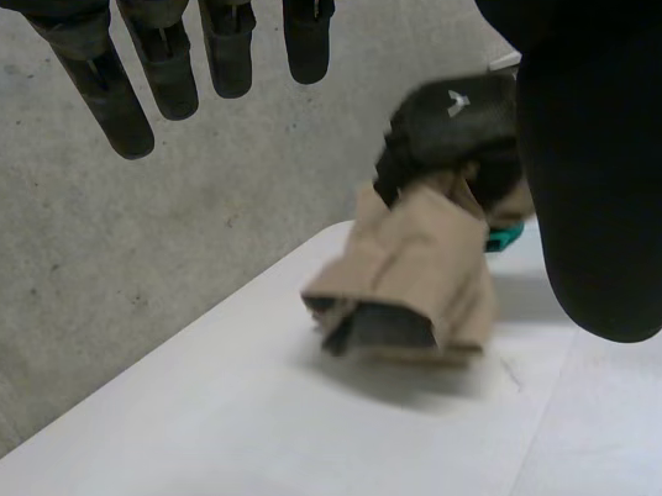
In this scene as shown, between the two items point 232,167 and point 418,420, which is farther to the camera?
point 232,167

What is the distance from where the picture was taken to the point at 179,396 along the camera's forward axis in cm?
53.2

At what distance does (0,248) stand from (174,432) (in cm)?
31.1

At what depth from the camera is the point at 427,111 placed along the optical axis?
0.368 meters

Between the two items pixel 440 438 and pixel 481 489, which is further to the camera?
pixel 440 438

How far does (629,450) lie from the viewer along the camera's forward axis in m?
0.285

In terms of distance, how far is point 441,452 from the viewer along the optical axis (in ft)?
1.087

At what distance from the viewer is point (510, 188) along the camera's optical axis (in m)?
0.378

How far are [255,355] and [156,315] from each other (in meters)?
0.221

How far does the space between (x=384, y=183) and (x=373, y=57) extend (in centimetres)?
85.4

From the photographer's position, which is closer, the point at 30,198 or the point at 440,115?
the point at 440,115

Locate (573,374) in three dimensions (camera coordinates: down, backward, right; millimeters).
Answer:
(95, -361, 182)

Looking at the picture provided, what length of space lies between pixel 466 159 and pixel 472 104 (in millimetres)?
40

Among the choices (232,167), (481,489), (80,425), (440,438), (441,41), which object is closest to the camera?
(481,489)

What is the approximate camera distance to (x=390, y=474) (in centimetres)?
32.8

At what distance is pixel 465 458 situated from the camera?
0.320m

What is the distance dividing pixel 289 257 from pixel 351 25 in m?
0.565

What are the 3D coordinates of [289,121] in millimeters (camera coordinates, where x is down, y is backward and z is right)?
(-241, -931, -79)

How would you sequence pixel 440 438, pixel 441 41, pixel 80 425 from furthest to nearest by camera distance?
pixel 441 41
pixel 80 425
pixel 440 438

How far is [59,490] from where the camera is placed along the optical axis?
1.448ft

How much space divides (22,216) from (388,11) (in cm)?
97.5

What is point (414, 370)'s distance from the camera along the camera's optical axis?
1.414 ft

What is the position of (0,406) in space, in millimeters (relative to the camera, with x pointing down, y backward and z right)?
(185, -549, -385)
